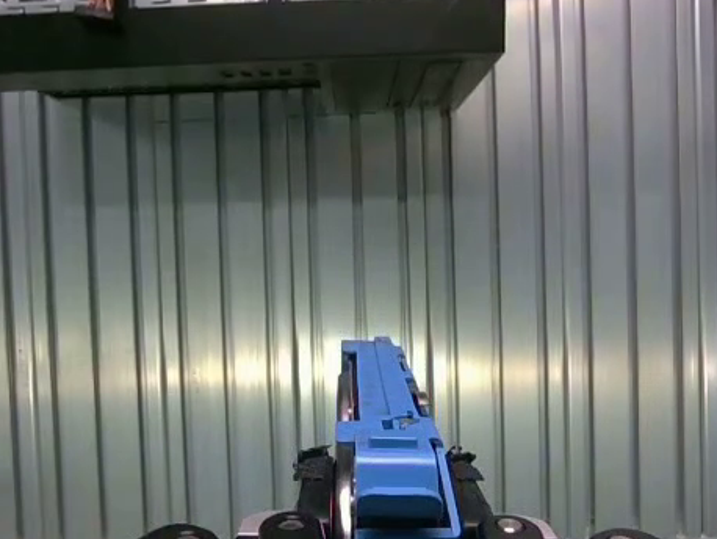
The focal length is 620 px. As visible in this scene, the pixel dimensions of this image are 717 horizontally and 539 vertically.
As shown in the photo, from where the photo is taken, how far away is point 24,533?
55.2cm

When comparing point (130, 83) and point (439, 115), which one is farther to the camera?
point (439, 115)

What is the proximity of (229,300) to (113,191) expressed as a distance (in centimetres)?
14.1

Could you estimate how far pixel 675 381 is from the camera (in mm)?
549

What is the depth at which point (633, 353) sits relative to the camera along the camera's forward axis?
54.7 cm

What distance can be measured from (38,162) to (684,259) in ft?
1.888

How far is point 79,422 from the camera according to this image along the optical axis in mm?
547

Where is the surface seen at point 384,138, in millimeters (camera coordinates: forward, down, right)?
(538, -114, 22)

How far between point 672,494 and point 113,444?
496 mm

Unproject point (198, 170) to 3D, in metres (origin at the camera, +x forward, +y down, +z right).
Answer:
(0.538, -0.087, -0.141)

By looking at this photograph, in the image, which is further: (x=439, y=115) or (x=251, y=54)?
(x=439, y=115)

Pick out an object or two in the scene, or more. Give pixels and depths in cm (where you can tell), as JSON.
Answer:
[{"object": "computer case", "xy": [213, 49], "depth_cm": 36.8}, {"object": "disk", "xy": [376, 406]}]

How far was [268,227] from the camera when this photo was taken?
1.772 ft

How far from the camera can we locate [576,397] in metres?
0.548

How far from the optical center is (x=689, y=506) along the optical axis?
0.554 meters

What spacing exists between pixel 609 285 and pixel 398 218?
19.3 cm

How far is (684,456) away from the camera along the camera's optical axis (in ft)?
1.812
